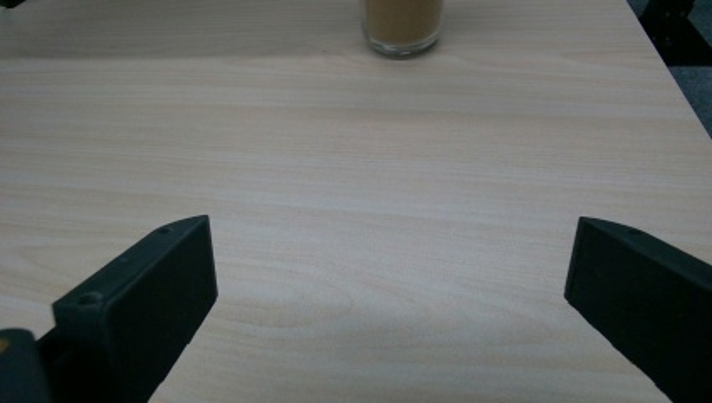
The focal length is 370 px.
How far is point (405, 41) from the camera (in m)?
0.235
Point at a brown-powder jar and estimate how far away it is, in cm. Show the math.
Position in the image: (398, 20)
Edge pixels: (363, 27), (439, 27)
Size in pixels = 439 - 363 = 76 px
Physical size ≈ 5.0 cm
Depth = focal length · physical size / size in pixels = 370 · 5.0 / 76 = 24.3 cm
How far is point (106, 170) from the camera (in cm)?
20.6
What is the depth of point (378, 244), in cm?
15.7
